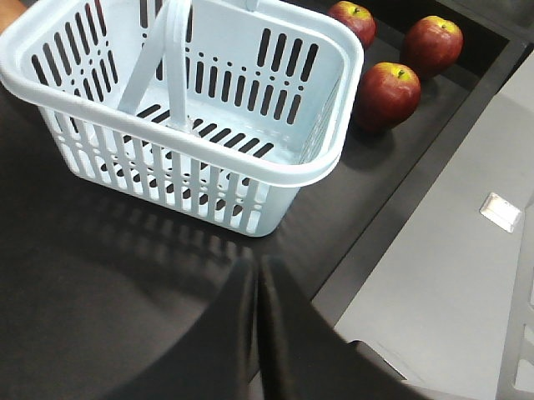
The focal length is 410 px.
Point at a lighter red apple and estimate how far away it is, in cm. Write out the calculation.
Location: (388, 96)
Edge pixels: (387, 62), (387, 128)
Span in pixels = 128 - 62 = 66 px
Real span ≈ 7.5 cm
Depth = focal length × real span / span in pixels = 410 × 7.5 / 66 = 46.6 cm
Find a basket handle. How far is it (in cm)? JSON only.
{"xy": [165, 39], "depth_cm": 23.3}
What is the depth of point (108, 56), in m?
0.446
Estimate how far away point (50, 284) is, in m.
0.356
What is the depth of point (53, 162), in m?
0.426
